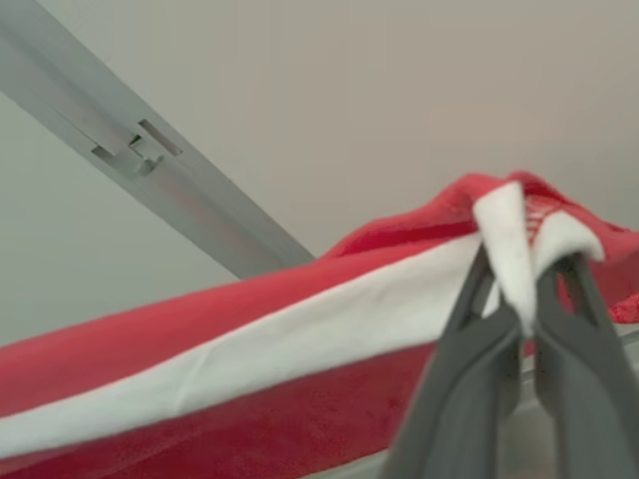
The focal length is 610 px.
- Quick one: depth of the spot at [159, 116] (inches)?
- 19.0 inches
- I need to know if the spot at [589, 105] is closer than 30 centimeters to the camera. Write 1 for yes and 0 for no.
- 0
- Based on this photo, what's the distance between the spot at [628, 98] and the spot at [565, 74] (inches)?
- 2.0 inches
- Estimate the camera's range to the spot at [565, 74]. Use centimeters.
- 38.1 centimeters
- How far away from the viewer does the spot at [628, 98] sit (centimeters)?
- 38.1 centimeters
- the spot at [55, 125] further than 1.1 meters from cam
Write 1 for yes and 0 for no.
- 0
